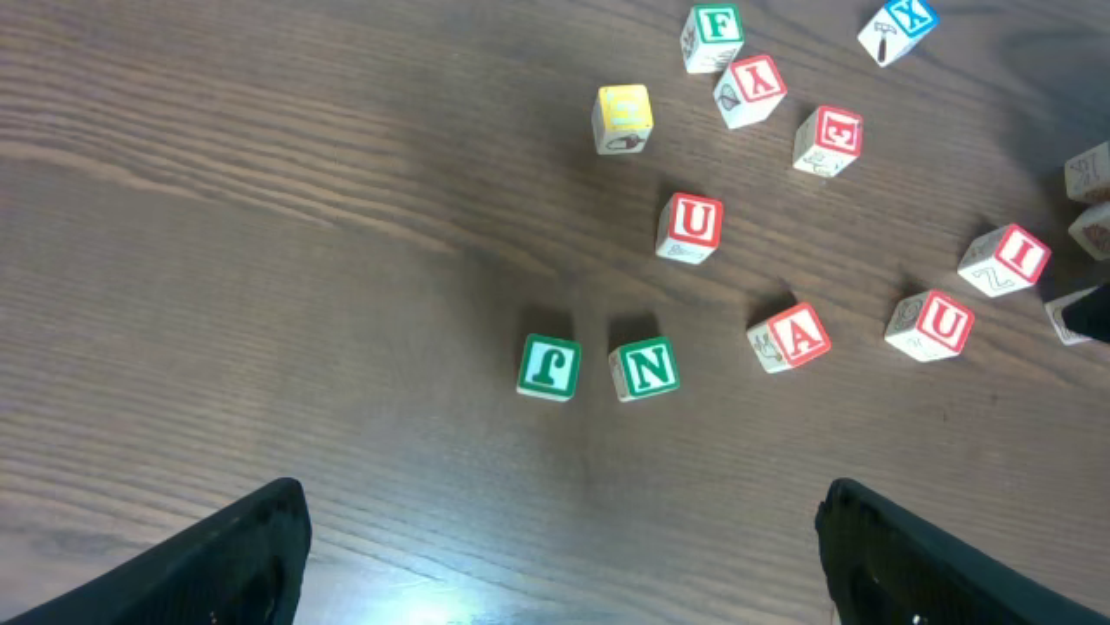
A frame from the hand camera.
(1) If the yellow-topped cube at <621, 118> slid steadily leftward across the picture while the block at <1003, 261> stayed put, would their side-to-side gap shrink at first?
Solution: no
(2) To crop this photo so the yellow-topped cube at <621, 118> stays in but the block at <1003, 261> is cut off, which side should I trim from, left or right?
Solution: right
